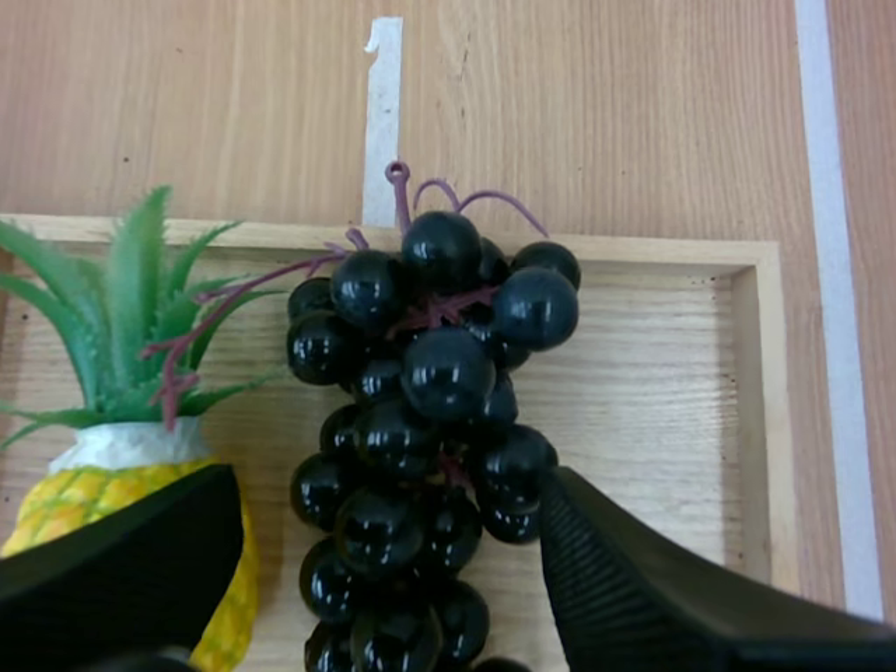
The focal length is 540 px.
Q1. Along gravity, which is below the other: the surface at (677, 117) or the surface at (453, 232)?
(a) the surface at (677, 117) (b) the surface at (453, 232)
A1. a

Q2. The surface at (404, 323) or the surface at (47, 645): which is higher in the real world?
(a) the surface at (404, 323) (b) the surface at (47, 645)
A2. b

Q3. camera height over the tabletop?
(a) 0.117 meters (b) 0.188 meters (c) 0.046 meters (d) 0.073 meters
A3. b

